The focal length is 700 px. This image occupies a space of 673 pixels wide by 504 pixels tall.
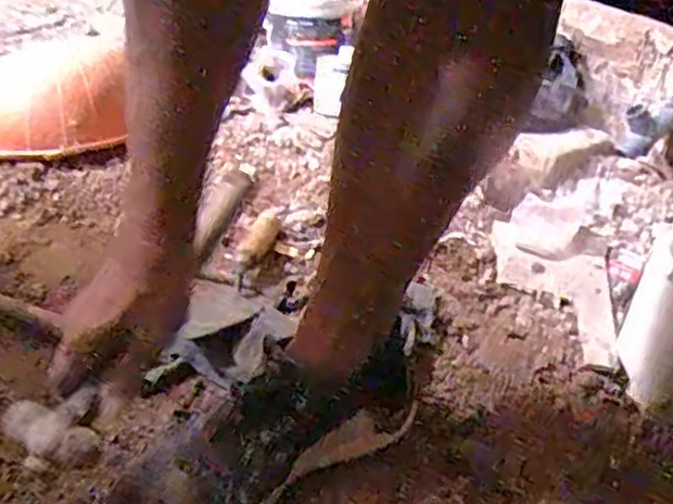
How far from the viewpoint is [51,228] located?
93.2 centimetres

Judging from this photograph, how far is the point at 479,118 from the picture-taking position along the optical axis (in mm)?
529

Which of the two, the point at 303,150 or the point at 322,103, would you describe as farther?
the point at 322,103

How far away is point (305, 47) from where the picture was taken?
1235 millimetres

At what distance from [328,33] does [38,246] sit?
0.642 meters

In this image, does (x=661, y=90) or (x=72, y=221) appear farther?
(x=661, y=90)

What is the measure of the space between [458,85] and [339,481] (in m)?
0.332

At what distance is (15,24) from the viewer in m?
1.774

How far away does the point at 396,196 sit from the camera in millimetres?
538

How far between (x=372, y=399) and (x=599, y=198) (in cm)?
53.9

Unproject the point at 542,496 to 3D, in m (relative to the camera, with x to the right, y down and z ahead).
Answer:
(0.182, 0.217, 0.618)

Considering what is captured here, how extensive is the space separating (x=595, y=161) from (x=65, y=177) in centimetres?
77.4

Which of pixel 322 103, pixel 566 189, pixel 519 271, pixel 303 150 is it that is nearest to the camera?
pixel 519 271

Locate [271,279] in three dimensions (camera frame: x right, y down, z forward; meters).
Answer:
(-0.077, 0.033, 0.831)

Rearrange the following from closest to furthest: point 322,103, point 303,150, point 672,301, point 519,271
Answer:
point 672,301 < point 519,271 < point 303,150 < point 322,103

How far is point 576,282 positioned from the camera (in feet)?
2.787

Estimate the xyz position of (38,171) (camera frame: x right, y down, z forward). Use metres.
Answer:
(-0.429, -0.116, 1.003)

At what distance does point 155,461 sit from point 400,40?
374 mm

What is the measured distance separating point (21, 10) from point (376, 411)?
1775 mm

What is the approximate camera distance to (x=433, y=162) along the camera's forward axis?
1.746 feet

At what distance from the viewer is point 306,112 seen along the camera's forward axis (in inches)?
48.89

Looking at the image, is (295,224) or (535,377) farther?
(295,224)

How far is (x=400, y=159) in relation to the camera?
523 mm
